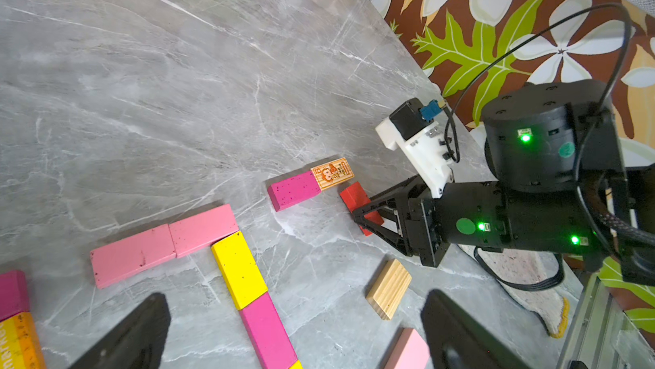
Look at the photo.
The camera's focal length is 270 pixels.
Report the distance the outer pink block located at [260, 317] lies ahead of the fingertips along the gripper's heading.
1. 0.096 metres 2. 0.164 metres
1.

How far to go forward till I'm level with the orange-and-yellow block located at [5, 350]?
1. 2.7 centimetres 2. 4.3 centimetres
2.

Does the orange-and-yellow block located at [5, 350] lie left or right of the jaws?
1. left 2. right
1.

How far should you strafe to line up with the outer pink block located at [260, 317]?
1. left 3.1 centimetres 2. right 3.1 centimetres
1.

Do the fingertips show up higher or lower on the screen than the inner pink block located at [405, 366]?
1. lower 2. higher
2.

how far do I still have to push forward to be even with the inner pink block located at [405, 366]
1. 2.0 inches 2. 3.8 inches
2.

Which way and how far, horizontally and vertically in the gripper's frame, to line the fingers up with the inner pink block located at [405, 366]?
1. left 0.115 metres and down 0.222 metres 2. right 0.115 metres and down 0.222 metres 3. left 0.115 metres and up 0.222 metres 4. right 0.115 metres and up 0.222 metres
2.

